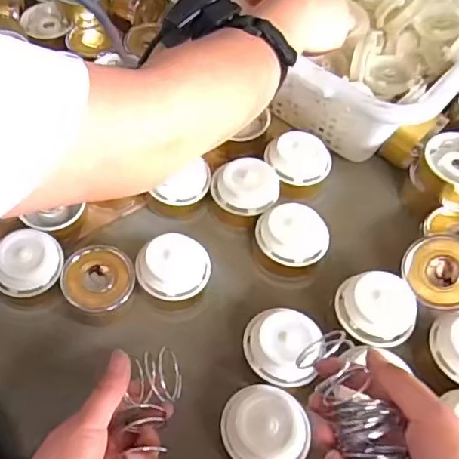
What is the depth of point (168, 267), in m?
0.48
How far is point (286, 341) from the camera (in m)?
0.44
